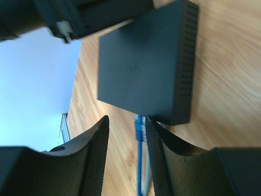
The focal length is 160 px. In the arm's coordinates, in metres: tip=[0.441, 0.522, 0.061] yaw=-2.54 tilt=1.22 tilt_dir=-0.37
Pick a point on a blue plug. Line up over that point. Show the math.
Blue plug: at (140, 129)
Where the gripper would land: (159, 116)
Gap right in the image ≈ -0.019 m
Gap up in the image ≈ -0.016 m
Image right, in the arm's axes = (cos(yaw), sin(yaw)) = (cos(-2.54), sin(-2.54)) = (-0.824, -0.566)
Image up, in the arm's axes = (-sin(yaw), cos(yaw)) = (0.566, -0.824)
Move = gap right · image right + gap up · image up = -0.019 · (-0.824, -0.566) + (-0.016) · (0.566, -0.824) = (0.007, 0.024) m
Target = tip + move = (0.441, 0.522) + (0.007, 0.024) = (0.448, 0.546) m
Length of the move = √(0.007² + 0.024²) = 0.025 m
Lined up before the move (within 0.02 m)? 0.025 ≥ 0.02, so no
